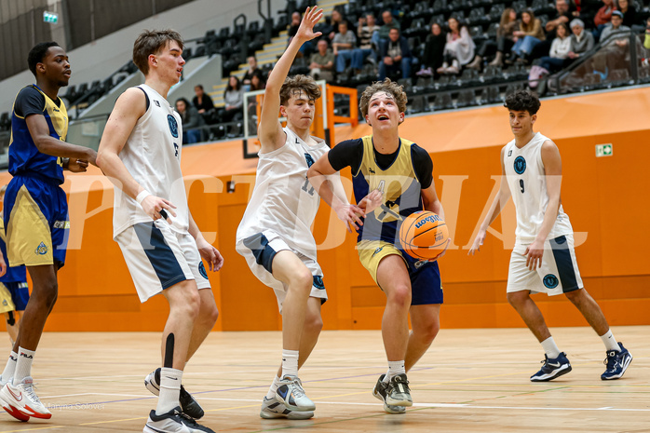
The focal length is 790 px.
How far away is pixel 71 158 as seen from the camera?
4445mm

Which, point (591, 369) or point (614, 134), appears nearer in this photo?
point (591, 369)

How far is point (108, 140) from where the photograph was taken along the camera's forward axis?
3.61 meters

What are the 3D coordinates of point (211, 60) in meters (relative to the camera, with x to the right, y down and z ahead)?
(-2.62, -3.63, 18.42)

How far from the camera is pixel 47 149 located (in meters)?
4.28

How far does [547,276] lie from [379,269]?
186 centimetres

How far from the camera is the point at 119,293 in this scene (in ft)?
48.5

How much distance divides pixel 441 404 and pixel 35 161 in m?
2.65

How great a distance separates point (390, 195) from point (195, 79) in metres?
14.2

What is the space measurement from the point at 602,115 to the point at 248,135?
5.93 meters

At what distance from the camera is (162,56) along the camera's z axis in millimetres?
3838

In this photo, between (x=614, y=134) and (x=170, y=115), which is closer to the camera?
(x=170, y=115)

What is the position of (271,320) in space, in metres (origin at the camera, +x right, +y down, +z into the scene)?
(-0.90, 1.75, 13.30)

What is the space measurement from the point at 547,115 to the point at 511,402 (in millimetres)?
7780

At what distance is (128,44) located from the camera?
71.5ft

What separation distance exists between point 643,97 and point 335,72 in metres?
6.11

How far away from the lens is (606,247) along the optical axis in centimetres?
1062

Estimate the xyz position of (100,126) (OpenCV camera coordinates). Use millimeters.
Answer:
(-3992, -1603, 14102)

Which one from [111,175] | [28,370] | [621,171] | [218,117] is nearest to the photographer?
[111,175]

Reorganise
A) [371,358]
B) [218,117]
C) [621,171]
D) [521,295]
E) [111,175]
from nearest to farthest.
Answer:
1. [111,175]
2. [521,295]
3. [371,358]
4. [621,171]
5. [218,117]

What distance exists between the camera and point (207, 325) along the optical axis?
3967mm

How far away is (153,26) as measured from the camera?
21.2 m

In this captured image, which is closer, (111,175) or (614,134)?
(111,175)
